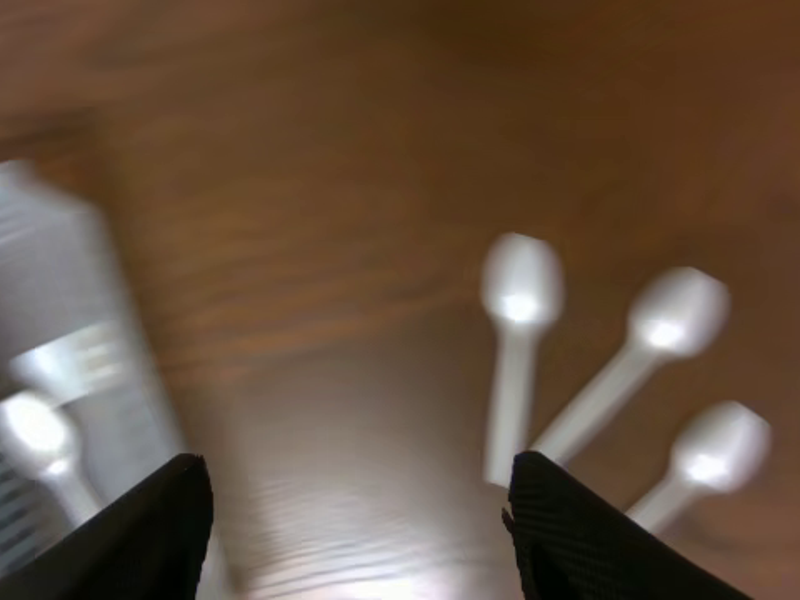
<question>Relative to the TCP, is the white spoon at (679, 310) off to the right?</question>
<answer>Yes</answer>
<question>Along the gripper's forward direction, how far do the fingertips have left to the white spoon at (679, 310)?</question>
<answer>248mm</answer>
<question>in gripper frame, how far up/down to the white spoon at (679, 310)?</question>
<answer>Down 83mm</answer>
